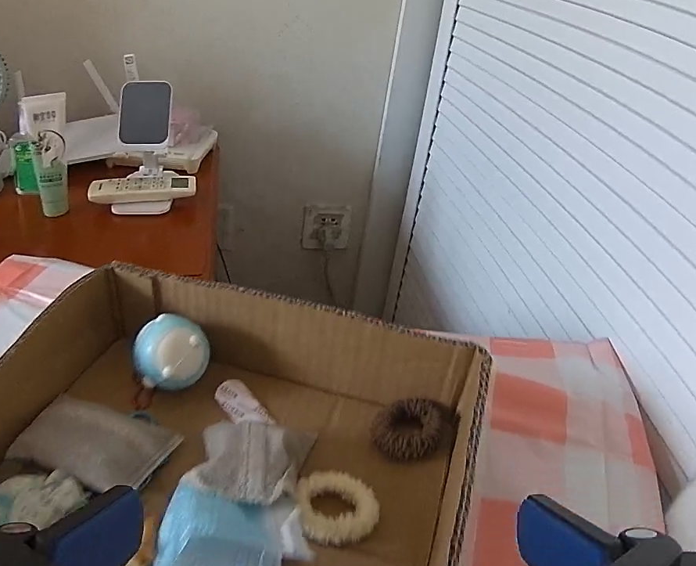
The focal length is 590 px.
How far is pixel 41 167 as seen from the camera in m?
0.613

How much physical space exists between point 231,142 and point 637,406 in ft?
2.435

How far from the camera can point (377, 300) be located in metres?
1.135

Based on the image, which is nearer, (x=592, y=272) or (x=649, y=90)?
(x=649, y=90)

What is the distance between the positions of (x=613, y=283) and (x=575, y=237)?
0.243ft

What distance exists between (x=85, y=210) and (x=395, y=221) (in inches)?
21.76

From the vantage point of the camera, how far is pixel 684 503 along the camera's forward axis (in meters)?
0.313

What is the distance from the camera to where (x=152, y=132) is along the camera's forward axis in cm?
66.0

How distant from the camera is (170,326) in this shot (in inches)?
12.94

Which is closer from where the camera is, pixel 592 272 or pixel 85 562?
pixel 85 562

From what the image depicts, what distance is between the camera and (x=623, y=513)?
0.317 metres

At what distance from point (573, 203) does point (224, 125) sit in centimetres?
58.8

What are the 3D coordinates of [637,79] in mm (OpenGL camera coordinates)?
(241, 178, -429)

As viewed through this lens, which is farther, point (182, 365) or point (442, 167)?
point (442, 167)

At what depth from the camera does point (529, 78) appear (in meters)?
0.608

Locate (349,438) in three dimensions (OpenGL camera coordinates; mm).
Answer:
(1, -91, -337)

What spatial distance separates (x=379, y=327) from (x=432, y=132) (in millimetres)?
635

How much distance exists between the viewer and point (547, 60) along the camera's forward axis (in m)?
0.566

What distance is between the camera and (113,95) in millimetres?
830

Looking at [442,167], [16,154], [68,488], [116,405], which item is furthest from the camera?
[442,167]

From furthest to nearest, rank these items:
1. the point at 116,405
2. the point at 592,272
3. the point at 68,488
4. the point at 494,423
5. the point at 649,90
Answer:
1. the point at 592,272
2. the point at 649,90
3. the point at 494,423
4. the point at 116,405
5. the point at 68,488

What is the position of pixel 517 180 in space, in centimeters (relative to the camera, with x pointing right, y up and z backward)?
(19.2, 12.0, -64.3)

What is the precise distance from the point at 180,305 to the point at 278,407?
90 mm
